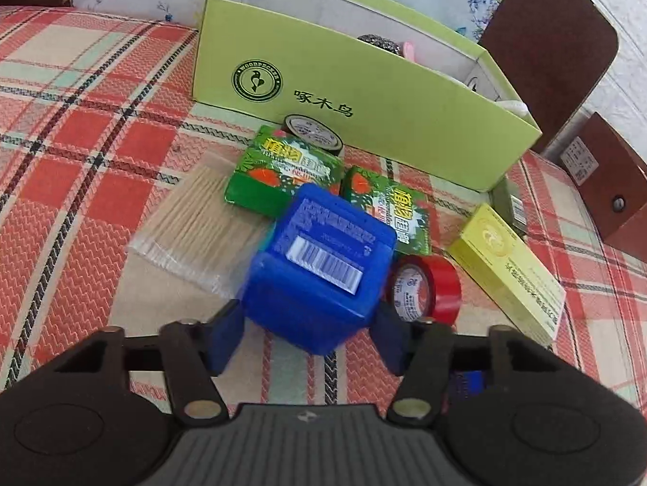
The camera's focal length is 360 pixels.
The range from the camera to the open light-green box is 0.243 m.
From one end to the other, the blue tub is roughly 0.067 m.
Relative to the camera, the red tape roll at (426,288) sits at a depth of 0.175 m.
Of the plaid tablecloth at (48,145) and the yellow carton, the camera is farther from the yellow carton.
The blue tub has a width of 0.048 m.
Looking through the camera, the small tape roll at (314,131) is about 0.245 m away.
